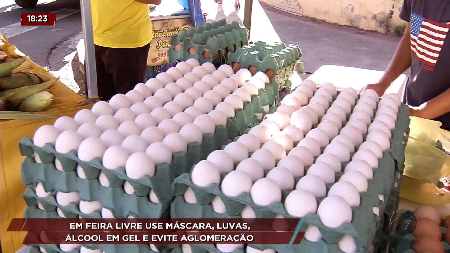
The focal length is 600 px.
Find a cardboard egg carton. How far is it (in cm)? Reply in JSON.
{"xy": [331, 237], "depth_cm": 74.3}
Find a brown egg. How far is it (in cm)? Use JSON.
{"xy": [427, 228], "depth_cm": 96.1}
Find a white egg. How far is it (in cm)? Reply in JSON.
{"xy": [334, 209], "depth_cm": 74.8}
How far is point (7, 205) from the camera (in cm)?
118.9
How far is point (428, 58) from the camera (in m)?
1.332
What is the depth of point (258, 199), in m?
0.763
